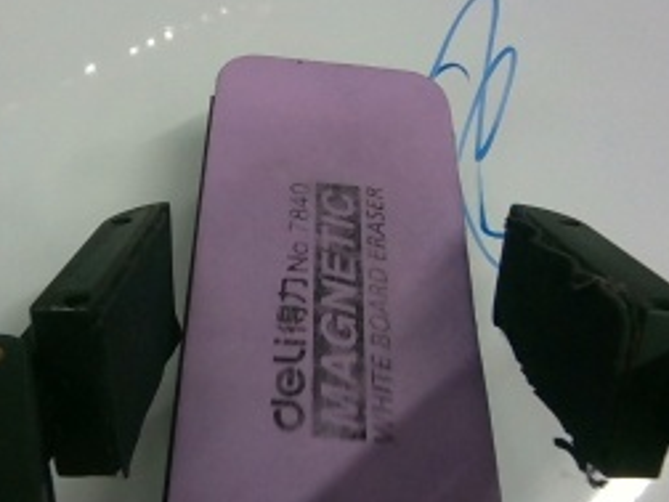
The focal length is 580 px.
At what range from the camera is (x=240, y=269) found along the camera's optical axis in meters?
0.087

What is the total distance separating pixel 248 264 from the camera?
88 mm

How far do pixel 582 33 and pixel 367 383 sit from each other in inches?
6.21

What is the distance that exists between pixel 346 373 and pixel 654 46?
6.76 inches

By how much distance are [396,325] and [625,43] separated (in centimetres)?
15.4

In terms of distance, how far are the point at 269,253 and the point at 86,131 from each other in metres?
0.078

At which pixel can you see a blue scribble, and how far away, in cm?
(484,107), 16.7 cm

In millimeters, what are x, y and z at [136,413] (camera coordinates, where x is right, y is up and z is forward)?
(-27, -22, 77)

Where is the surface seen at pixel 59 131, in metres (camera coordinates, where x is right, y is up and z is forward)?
(-0.069, 0.030, 0.137)

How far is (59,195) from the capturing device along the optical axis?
0.130 metres

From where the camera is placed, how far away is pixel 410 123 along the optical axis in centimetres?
10.6

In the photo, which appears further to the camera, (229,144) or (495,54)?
(495,54)

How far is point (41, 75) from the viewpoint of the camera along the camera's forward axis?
0.143 meters

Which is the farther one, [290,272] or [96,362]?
[290,272]

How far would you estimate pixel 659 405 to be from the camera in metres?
0.071

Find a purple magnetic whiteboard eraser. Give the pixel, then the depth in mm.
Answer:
[333,306], 87 mm

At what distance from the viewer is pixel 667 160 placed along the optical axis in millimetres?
171

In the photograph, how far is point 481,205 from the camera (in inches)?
5.96
